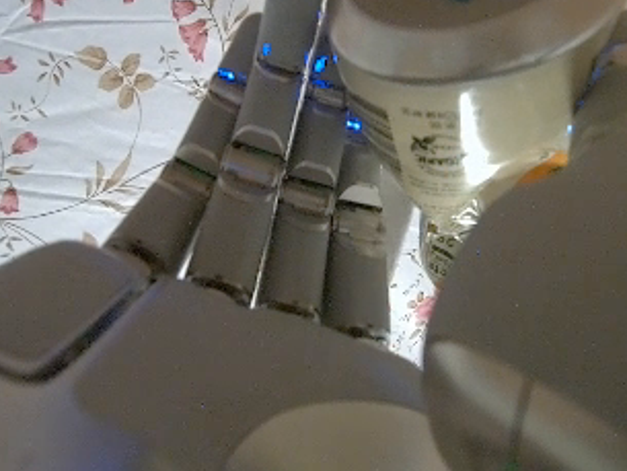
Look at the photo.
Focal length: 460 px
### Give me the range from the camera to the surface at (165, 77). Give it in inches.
18 inches

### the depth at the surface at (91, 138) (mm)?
450 millimetres

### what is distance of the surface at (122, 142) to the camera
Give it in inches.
18 inches

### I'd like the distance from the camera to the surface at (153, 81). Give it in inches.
18 inches

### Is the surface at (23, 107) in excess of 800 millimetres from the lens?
No

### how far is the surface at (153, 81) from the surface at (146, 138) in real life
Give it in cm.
6 centimetres

